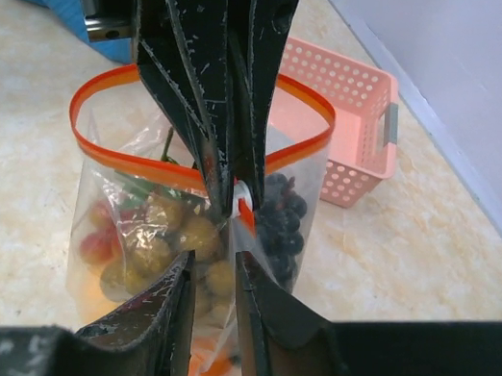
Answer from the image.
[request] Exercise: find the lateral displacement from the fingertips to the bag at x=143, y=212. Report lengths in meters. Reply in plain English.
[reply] 0.039 m to the left.
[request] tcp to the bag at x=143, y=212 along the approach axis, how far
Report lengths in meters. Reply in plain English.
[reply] Approx. 0.045 m.
